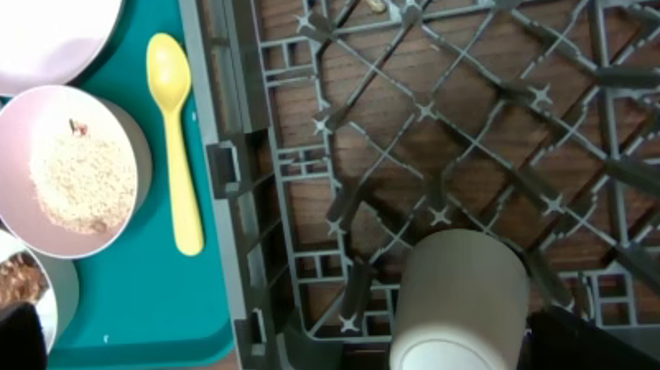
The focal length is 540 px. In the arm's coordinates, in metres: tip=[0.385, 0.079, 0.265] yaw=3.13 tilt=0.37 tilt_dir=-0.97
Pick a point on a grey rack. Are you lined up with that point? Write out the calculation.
Grey rack: at (497, 22)
Spot straight below the gripper: (371, 142)
Gap right in the image ≈ 0.073 m
Gap up in the image ≈ 0.077 m
Image right, in the arm's axes = (cos(yaw), sin(yaw)) = (cos(3.13), sin(3.13)) = (-1.000, 0.012)
Image up, in the arm's axes = (-sin(yaw), cos(yaw)) = (-0.012, -1.000)
Move = gap right × image right + gap up × image up = 0.073 × (-1.000, 0.012) + 0.077 × (-0.012, -1.000) = (-0.074, -0.076) m
Goal = tip + move = (0.385, 0.079) + (-0.074, -0.076) = (0.311, 0.003) m
Length of the move = √((-0.074)² + (-0.076)²) = 0.106 m
Lined up (within 0.02 m)? 0.106 ≥ 0.02, so no
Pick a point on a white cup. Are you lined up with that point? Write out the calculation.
White cup: at (464, 285)
Spot straight below the gripper: (371, 142)
Gap right in the image ≈ 0.054 m
Gap up in the image ≈ -0.062 m
Image right, in the arm's axes = (cos(yaw), sin(yaw)) = (cos(3.13), sin(3.13)) = (-1.000, 0.012)
Image up, in the arm's axes = (-sin(yaw), cos(yaw)) = (-0.012, -1.000)
Move = gap right × image right + gap up × image up = 0.054 × (-1.000, 0.012) + (-0.062) × (-0.012, -1.000) = (-0.053, 0.063) m
Goal = tip + move = (0.385, 0.079) + (-0.053, 0.063) = (0.332, 0.142) m
Length of the move = √((-0.053)² + 0.063²) = 0.082 m
Lined up (within 0.02 m)? 0.082 ≥ 0.02, so no
